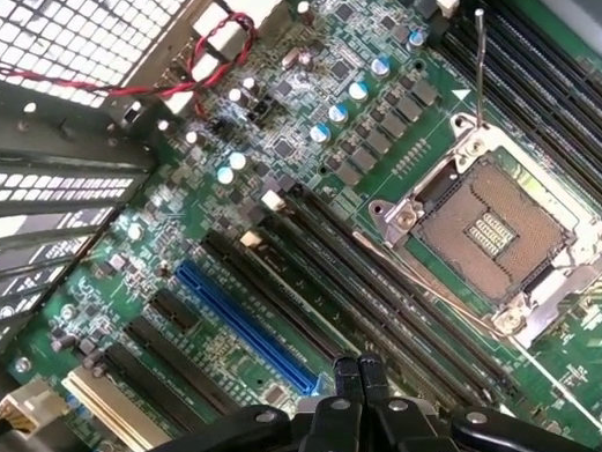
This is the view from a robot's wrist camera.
Out of the point at (x=46, y=4) and the point at (x=467, y=17), closest to the camera is the point at (x=46, y=4).
A string stretched from the point at (x=46, y=4) to the point at (x=467, y=17) would measure 16.6cm.
Looking through the camera, the point at (x=207, y=407) is about 23.9cm away.
Of the pair the point at (x=272, y=430) and the point at (x=233, y=224), the one farther out is the point at (x=233, y=224).
The image puts the point at (x=458, y=106) at a depth of 21.0cm.
The point at (x=343, y=212) is at a depth of 22.2cm.
